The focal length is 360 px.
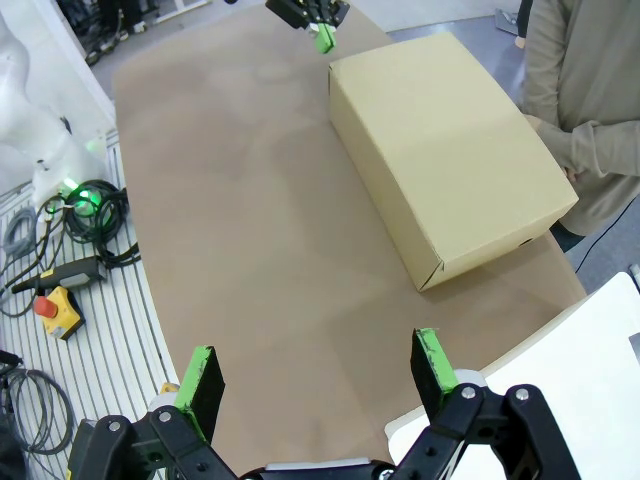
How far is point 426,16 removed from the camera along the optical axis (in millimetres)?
2144

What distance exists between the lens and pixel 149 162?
590 millimetres

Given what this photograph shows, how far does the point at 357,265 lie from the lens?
1.631 feet

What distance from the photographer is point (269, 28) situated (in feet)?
2.356

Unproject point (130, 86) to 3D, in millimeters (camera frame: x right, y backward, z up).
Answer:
(-425, -679, 360)

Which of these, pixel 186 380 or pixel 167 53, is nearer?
pixel 186 380

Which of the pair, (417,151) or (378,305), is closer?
(417,151)

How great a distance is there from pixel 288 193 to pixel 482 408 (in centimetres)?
48.3

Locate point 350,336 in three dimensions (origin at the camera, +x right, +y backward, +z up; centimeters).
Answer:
(3.9, -46.0, -11.6)

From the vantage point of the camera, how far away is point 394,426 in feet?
1.261

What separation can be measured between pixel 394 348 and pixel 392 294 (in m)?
0.073

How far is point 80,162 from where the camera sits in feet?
2.186

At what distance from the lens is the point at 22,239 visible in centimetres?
66.9

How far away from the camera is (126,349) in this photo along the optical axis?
60.0cm

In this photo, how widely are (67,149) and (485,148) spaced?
0.779 metres

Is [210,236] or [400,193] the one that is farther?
[210,236]

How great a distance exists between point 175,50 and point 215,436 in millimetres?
794

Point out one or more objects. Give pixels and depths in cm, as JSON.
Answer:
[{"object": "emergency-stop button", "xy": [55, 310], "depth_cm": 56.1}]
